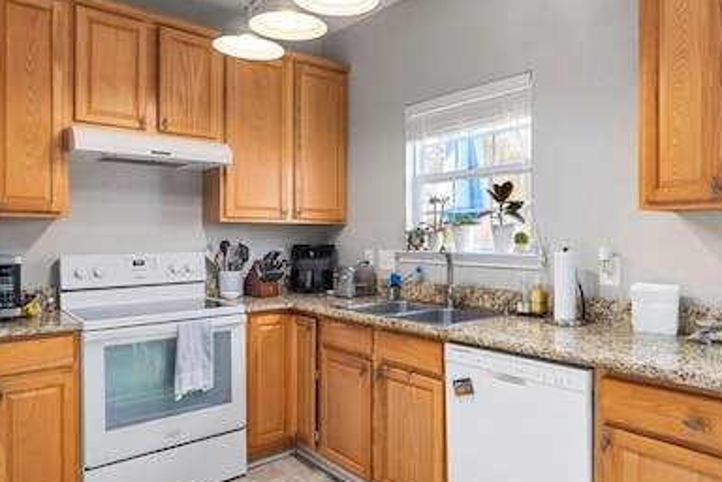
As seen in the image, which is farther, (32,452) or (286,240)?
(286,240)

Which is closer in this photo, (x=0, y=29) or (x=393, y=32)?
(x=0, y=29)

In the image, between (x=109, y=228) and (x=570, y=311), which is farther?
(x=109, y=228)

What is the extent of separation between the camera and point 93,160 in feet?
10.3

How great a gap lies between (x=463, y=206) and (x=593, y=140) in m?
0.89

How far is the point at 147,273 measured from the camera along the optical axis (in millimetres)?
3262

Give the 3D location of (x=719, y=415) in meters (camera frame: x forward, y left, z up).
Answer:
(1.40, -0.95, -0.46)

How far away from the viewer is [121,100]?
2.97 metres

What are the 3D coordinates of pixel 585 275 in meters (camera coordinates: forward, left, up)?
(2.36, -0.99, -0.15)

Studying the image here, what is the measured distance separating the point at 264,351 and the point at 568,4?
2330 millimetres

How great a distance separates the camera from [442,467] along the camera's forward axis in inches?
89.0

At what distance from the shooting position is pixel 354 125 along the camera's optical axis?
3772mm

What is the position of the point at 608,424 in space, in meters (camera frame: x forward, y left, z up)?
(1.65, -0.77, -0.57)

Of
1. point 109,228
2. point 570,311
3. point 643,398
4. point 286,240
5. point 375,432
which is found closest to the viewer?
point 643,398

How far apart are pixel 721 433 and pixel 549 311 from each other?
3.56ft

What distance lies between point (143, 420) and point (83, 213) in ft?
3.90

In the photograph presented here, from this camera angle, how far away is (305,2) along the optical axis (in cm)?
178

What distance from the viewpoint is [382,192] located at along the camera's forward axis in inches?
139

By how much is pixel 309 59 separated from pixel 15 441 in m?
2.58

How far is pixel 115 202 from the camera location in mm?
3229

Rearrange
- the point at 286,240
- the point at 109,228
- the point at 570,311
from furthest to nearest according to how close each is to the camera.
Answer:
1. the point at 286,240
2. the point at 109,228
3. the point at 570,311

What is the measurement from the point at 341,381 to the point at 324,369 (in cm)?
16

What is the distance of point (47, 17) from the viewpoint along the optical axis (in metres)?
2.76
